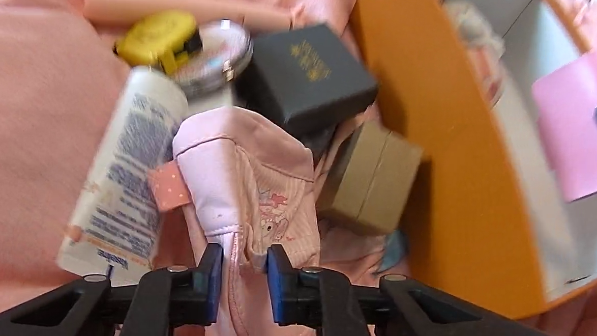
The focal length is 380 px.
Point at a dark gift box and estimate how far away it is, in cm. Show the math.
Position in the image: (308, 77)
Endpoints: (257, 34), (339, 123)
Apparent size = √((339 − 257)² + (123 − 34)²) = 121 px
Real size ≈ 8.5 cm
Depth = focal length × real size ÷ apparent size = 380 × 8.5 ÷ 121 = 26.7 cm
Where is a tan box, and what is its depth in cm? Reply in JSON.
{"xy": [372, 179], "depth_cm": 21.6}
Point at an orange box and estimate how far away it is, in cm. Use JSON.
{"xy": [413, 67], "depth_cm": 24.7}
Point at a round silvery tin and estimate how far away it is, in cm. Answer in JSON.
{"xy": [212, 52], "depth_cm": 22.9}
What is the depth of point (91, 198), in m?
0.16
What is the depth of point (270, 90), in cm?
23.9
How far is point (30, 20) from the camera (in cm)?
16.9
